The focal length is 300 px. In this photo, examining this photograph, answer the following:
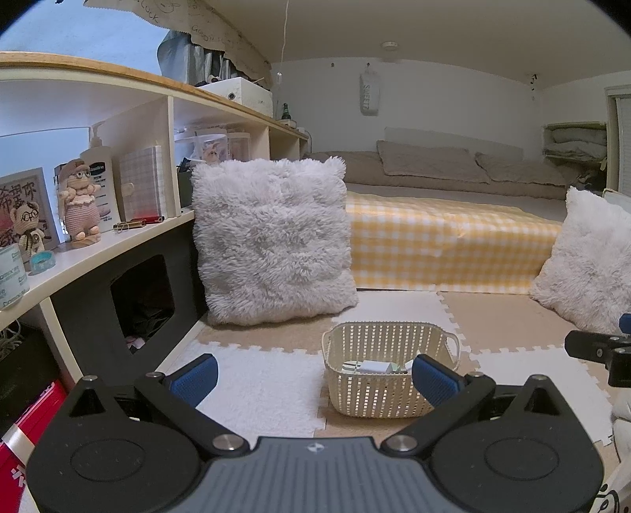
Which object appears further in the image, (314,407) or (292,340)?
(292,340)

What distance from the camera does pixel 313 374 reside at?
1.708ft

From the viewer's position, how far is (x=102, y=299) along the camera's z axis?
0.38 meters

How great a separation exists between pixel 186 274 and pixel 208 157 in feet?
1.44

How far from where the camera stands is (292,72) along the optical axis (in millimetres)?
1821

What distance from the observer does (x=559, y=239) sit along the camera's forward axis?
0.64 m

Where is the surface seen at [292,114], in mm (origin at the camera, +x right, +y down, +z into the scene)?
(-162, -1315, 1963)

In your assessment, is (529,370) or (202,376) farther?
(529,370)

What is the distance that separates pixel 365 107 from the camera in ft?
6.04

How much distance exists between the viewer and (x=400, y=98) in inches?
71.06

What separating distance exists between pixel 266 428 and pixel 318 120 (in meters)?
2.14

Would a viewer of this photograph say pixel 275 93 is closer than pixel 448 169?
No

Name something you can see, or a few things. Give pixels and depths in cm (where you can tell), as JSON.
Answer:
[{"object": "pump bottle", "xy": [99, 177], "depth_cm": 44.7}, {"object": "wall hanging", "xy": [370, 96], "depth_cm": 178.4}, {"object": "shelf", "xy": [118, 245], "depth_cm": 37.6}, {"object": "cream basket", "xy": [389, 371]}, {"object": "foam floor mat", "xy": [256, 379], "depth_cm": 50.9}]

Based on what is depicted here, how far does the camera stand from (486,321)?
64.4cm

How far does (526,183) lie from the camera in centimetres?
156.5

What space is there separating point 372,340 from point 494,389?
1.408 feet

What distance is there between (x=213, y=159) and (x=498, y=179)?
1.78m

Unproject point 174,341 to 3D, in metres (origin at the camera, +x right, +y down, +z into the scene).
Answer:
(-0.307, 0.120, 0.590)
